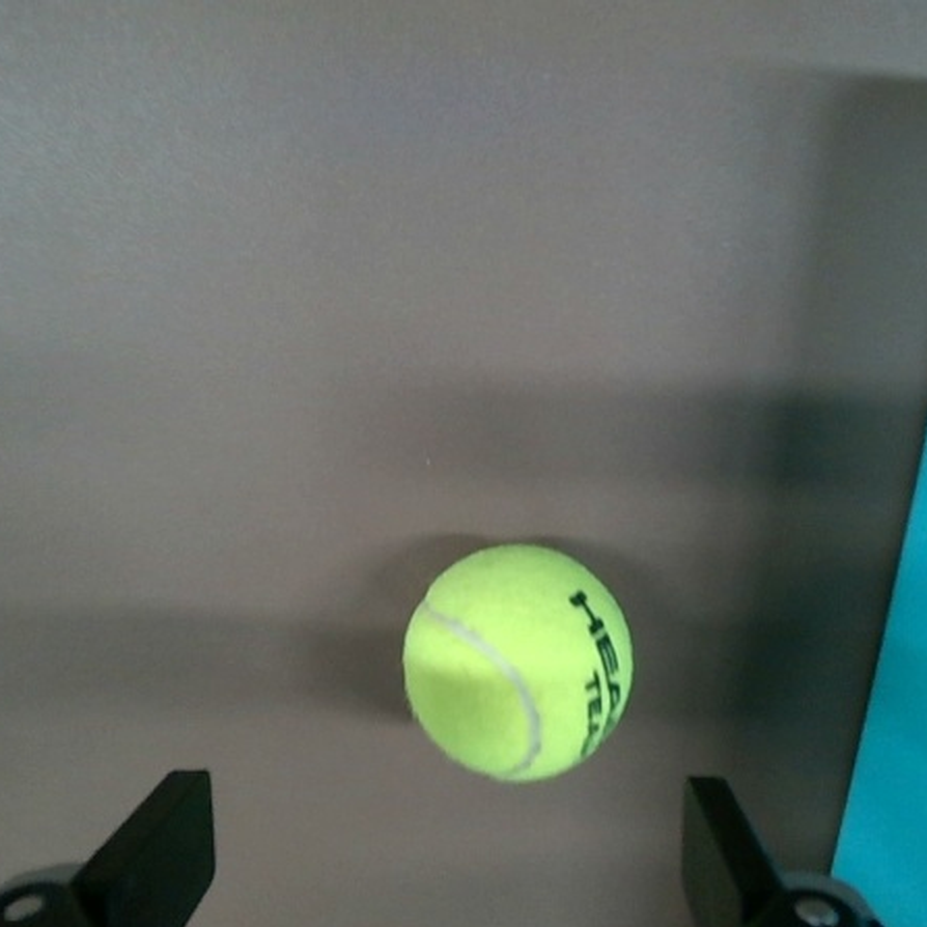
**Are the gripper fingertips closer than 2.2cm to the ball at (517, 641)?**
No

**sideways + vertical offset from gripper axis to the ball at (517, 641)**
Right: 1.4cm; up: 2.2cm

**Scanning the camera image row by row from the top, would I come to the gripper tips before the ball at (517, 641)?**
No

